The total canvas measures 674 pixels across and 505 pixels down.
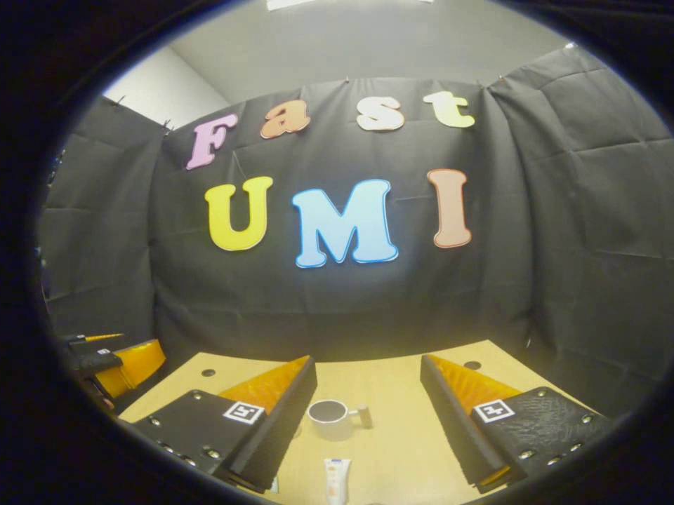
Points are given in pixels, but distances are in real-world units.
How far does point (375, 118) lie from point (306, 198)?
0.47m

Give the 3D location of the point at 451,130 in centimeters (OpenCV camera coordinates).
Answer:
(42.5, -57.0, 72.0)

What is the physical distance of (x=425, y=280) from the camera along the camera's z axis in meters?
0.76

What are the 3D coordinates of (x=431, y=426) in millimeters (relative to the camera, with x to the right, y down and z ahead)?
(181, 399, 311)

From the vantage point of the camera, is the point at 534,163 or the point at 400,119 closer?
the point at 534,163

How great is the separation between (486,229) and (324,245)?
59.9cm

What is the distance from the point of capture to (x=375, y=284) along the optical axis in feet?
2.57

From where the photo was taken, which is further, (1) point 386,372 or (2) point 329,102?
(2) point 329,102

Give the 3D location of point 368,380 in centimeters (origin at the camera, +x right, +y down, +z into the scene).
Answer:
(8.0, 40.1, 54.7)

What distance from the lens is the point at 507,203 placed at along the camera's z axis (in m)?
0.67

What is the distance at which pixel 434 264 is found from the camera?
752 mm

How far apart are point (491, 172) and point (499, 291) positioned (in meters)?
0.52

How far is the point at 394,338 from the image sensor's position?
781 millimetres

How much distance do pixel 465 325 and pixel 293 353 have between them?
713 millimetres

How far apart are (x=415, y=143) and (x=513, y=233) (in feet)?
1.74

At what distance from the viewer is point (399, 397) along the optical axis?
44.3 centimetres

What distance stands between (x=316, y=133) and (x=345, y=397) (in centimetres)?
104.9

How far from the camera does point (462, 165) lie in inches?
28.49

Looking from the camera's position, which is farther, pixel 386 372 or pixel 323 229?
pixel 323 229

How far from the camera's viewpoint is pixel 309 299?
84.5cm

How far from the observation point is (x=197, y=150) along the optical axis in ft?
3.25
